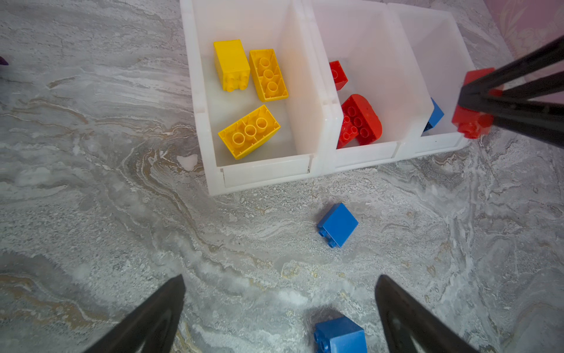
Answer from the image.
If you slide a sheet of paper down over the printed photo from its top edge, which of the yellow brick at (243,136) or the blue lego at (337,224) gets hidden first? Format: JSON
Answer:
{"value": "the yellow brick"}
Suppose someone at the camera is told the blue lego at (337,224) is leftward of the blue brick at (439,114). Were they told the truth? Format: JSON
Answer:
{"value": "yes"}
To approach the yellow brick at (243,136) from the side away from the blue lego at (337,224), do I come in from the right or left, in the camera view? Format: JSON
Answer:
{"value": "left"}
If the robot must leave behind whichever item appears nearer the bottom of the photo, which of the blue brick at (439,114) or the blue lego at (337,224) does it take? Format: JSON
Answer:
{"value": "the blue brick"}
